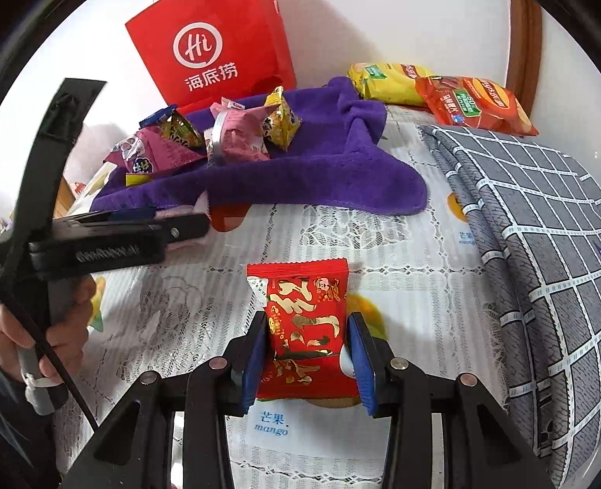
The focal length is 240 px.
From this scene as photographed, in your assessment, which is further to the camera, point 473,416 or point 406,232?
point 406,232

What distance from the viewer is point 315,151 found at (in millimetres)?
226

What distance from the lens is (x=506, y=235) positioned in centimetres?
10.5

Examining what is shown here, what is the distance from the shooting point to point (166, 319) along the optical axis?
144mm

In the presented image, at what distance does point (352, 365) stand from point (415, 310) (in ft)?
0.165

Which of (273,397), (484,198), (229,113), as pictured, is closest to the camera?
(273,397)

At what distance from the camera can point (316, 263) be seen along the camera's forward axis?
5.07 inches

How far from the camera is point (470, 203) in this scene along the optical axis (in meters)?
0.144

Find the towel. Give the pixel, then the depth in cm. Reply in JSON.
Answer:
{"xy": [323, 175], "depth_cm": 16.6}

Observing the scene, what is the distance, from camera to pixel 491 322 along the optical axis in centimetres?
10.3

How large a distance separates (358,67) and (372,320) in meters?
0.392

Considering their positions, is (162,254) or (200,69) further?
(200,69)

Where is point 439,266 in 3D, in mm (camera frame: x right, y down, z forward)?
(89, 13, 133)

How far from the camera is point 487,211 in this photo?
12.5 centimetres

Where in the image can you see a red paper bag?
(219,52)

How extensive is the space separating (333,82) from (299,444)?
40.5 centimetres

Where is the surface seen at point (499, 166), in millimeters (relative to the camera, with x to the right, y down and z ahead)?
(168, -70, 142)

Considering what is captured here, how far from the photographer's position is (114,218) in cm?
16.3

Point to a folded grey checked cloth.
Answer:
(536, 225)

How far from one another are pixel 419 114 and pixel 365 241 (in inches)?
10.34
